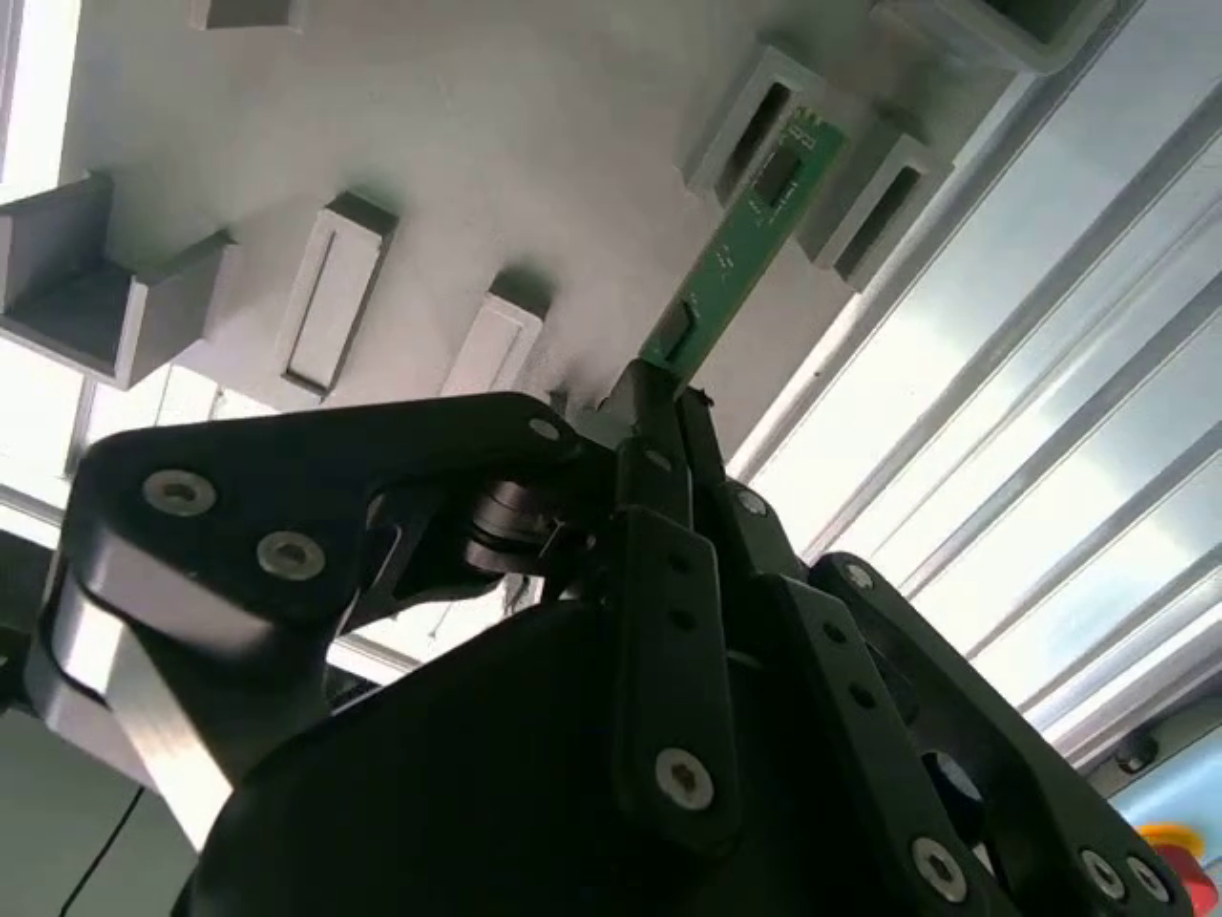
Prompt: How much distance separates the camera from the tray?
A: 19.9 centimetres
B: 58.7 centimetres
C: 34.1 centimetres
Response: A

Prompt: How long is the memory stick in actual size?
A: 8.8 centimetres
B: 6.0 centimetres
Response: B

